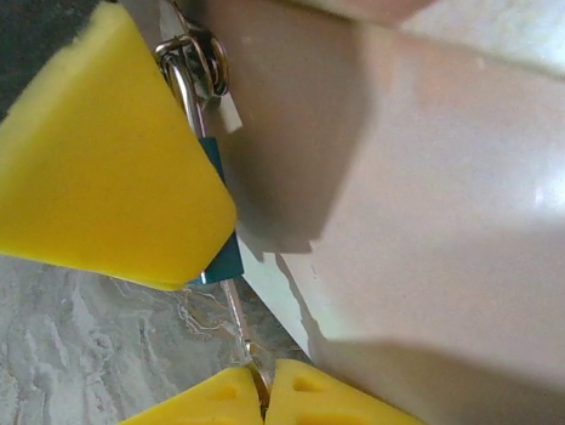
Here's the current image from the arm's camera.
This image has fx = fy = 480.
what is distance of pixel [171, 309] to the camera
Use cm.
Somewhere near 18.6 centimeters.

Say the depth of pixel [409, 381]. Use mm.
Close to 72 millimeters.

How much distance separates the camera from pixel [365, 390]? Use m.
Looks like 0.085 meters.

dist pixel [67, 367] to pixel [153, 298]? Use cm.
Straight line: 4.2 centimeters.

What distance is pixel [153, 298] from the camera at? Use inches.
About 7.6 inches.

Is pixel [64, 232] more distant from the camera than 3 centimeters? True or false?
True

